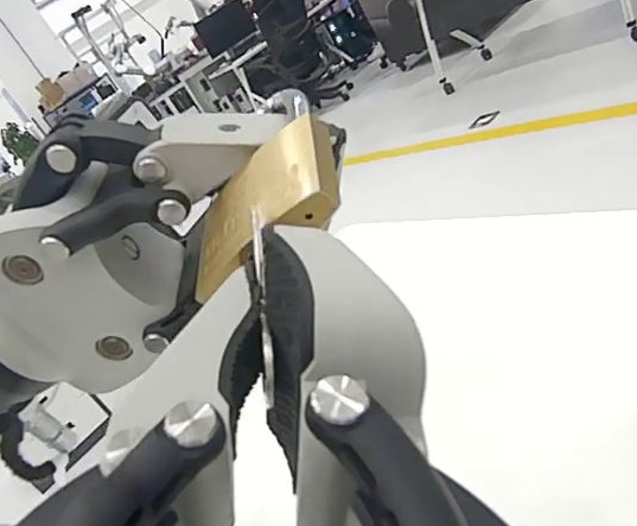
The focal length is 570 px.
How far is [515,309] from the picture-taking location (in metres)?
0.429

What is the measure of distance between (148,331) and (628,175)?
1846 millimetres

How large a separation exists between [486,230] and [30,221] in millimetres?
429

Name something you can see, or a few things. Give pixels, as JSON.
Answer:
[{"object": "thin silver metal key", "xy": [258, 255]}]

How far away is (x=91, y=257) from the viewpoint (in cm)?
18.4

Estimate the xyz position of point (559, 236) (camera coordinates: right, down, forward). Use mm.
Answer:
(189, -23, 468)

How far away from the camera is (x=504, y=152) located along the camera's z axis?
7.570 ft

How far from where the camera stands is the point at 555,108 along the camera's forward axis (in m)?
2.363

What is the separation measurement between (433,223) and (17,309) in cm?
45.8

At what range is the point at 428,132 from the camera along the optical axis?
294.6cm

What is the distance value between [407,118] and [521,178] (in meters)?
1.381

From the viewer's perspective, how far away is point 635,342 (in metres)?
0.351

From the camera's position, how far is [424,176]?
8.338 feet

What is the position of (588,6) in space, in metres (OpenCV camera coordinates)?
(1.446, -1.380, 3.147)

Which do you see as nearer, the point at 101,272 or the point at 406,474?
the point at 406,474

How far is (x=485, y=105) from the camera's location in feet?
9.287
